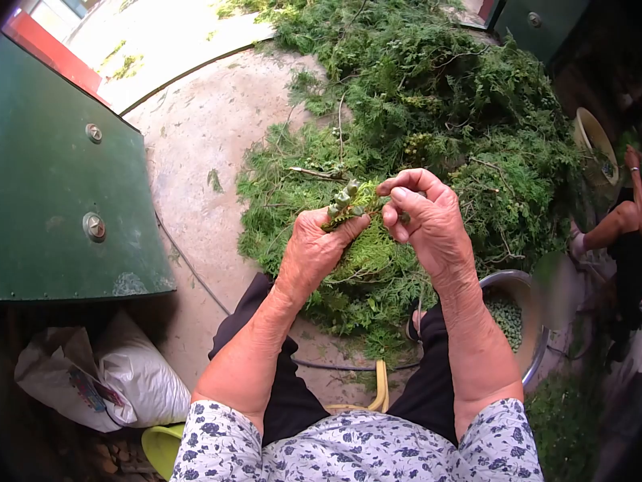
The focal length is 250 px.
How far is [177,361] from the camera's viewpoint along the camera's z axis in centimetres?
74.5

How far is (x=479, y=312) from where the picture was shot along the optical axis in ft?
0.719

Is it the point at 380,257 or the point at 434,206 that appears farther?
the point at 380,257

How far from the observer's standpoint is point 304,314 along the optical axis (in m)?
0.714

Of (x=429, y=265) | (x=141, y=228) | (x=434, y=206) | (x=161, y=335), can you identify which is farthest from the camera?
(x=161, y=335)

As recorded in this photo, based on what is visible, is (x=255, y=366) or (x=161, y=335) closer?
(x=255, y=366)

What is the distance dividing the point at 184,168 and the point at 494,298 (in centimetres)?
121.7

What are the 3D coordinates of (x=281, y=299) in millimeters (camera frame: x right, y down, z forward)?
(-41, 61, 252)

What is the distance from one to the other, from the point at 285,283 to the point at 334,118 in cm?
70.1

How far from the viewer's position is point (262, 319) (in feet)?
0.828

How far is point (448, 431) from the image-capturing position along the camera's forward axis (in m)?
0.245

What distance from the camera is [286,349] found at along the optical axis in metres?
0.387

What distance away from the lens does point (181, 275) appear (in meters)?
0.790

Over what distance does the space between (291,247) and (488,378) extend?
281 millimetres

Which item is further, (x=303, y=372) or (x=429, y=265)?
(x=303, y=372)

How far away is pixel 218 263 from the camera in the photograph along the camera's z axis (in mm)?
781

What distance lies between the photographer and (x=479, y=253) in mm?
607

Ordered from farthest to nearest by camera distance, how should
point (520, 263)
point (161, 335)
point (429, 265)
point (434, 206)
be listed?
1. point (161, 335)
2. point (520, 263)
3. point (429, 265)
4. point (434, 206)

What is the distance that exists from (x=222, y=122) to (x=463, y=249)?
0.947 meters

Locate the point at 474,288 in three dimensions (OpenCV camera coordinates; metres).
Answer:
(0.160, 0.049, 0.218)

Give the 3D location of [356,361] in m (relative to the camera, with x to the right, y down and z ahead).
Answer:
(0.116, 0.383, 0.712)

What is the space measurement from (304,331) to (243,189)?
19.97 inches

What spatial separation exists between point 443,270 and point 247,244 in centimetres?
63.6
